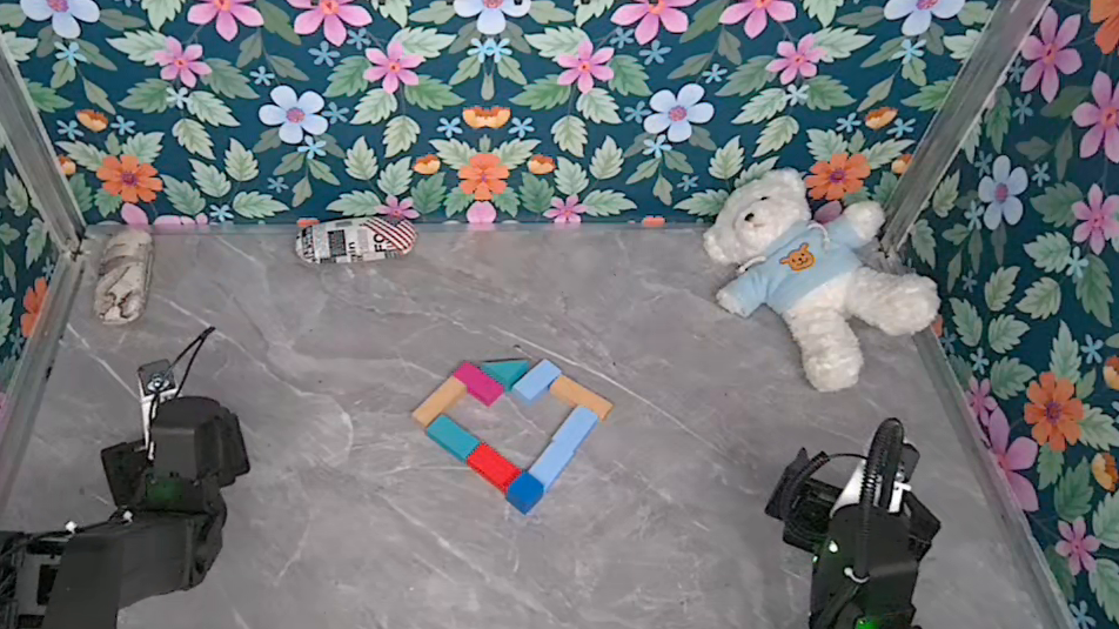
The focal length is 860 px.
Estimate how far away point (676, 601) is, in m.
0.891
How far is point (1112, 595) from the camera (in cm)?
87.7
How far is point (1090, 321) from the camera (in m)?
0.904
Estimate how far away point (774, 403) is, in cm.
105.3
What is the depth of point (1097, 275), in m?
0.891
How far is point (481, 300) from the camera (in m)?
1.152
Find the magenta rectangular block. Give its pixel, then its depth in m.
(480, 385), 1.050 m
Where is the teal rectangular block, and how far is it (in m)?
(447, 430), 1.017 m
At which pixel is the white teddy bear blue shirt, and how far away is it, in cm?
(797, 260), 107.1 cm
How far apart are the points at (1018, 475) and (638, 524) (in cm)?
46.9
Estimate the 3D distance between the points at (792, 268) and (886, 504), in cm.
40.8
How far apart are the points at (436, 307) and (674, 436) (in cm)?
34.3
